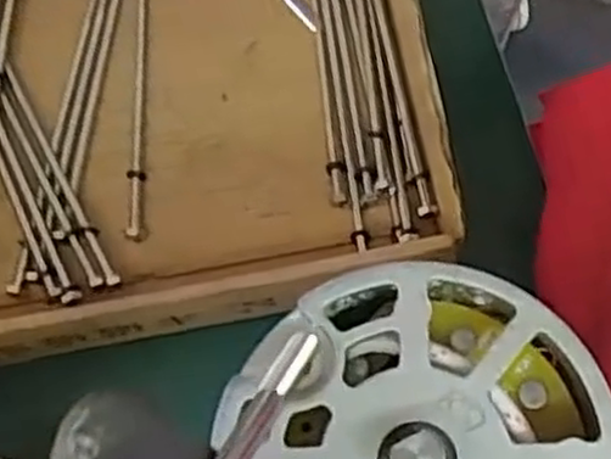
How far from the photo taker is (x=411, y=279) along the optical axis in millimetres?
181

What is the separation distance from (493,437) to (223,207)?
0.997 feet

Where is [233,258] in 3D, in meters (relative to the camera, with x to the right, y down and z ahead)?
(-0.036, 0.015, 0.454)

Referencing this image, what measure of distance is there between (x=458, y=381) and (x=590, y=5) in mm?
1156

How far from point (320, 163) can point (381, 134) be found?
0.112 ft

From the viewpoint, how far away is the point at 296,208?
45.3 centimetres

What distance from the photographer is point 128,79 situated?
19.44 inches

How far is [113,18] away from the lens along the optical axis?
0.507 meters

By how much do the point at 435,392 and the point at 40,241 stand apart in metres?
0.324

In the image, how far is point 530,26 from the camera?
1231 mm

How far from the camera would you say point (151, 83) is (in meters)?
0.492

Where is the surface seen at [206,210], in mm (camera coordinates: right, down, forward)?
(-49, -9, 459)

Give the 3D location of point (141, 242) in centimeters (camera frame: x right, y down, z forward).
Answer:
(-8.1, 0.7, 45.7)

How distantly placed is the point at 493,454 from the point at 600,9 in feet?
3.881

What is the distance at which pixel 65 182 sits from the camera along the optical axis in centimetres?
46.6

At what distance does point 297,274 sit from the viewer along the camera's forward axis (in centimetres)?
39.3

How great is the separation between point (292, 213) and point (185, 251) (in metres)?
0.057

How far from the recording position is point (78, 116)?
1.604ft
